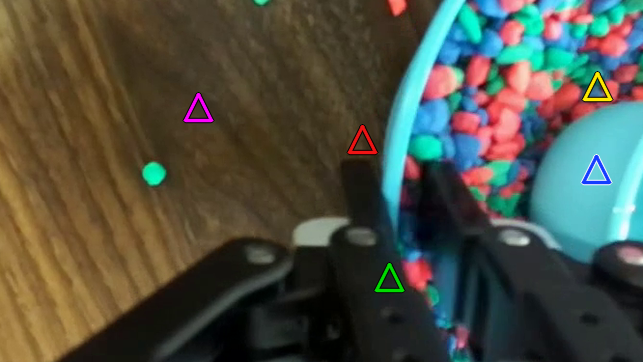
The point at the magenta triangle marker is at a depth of 20 centimetres.
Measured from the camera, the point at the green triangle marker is 11 centimetres away.
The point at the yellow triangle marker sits 22 centimetres from the camera.
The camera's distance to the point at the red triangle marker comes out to 22 centimetres.
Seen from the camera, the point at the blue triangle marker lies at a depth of 20 centimetres.
